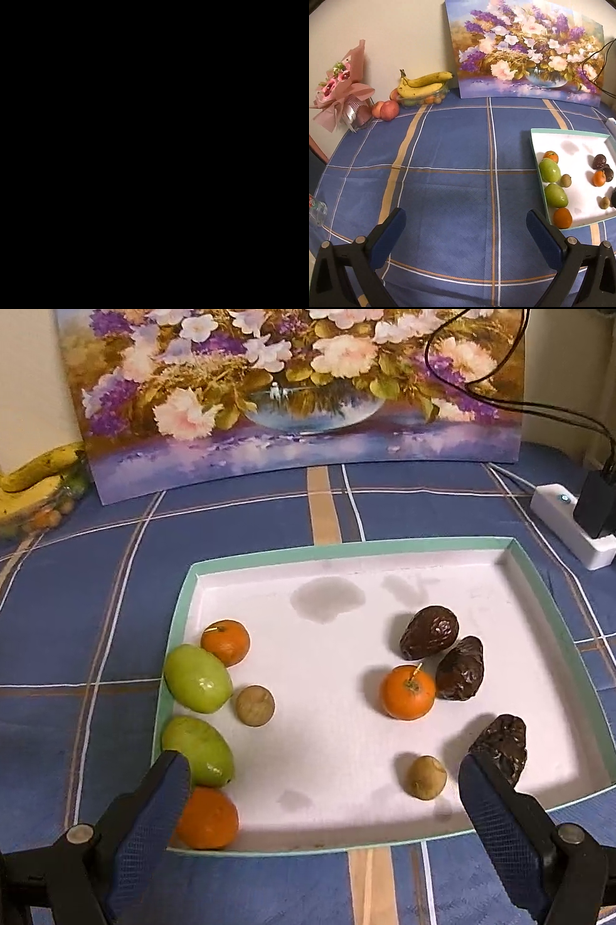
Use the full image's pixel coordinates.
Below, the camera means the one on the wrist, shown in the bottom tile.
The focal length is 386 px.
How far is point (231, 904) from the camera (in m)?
0.19
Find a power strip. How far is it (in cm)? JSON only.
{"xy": [569, 522], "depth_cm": 33.1}
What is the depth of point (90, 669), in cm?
29.0
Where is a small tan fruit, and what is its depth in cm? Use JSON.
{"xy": [255, 706], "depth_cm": 23.8}
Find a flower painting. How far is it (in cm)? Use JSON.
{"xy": [299, 347], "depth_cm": 33.9}
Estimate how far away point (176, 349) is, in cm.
32.3
